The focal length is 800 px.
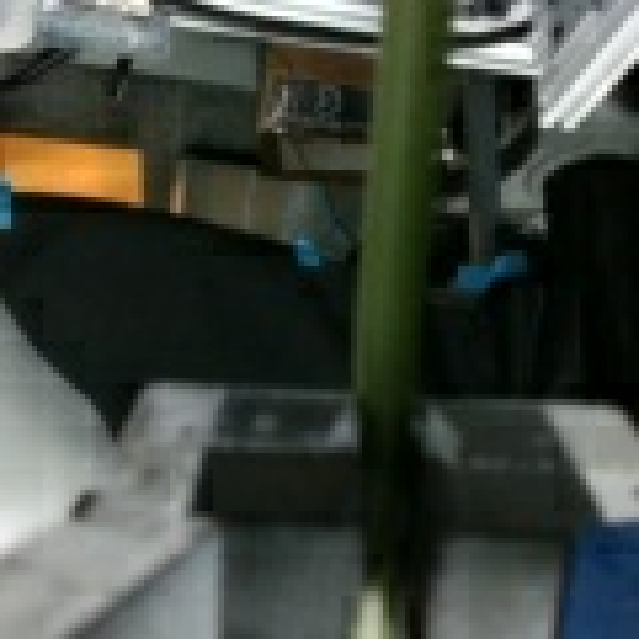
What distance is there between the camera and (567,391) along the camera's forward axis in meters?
1.039

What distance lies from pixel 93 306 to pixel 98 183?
47.59 inches

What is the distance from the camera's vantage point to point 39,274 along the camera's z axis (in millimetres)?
986

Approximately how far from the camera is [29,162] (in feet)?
6.718

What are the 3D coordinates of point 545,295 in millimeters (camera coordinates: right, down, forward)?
(271, -67, 1096)

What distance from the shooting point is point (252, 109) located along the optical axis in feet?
6.570

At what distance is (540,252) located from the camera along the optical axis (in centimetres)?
120.7

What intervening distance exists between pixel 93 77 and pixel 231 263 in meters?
1.135

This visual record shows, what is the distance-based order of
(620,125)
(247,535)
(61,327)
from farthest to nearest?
(620,125)
(61,327)
(247,535)

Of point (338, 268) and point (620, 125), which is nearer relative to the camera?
point (338, 268)

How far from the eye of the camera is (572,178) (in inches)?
64.64

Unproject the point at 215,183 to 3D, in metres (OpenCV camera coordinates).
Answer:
(-0.338, -0.419, 2.101)

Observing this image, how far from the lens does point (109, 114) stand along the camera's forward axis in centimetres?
200.6

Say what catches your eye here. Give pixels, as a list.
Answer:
- green stem [402,268]

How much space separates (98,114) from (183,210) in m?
0.307

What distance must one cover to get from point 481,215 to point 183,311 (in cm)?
49.8

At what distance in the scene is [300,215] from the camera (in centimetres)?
217.9

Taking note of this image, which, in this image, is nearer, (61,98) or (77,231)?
(77,231)
